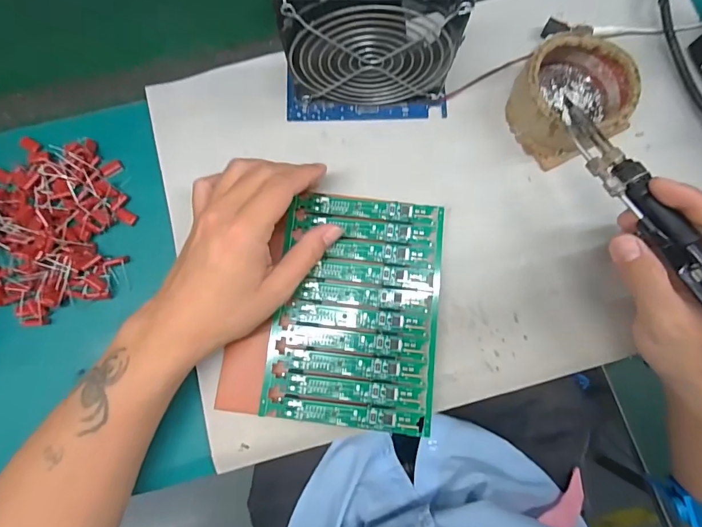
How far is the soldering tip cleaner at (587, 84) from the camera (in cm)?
32.8
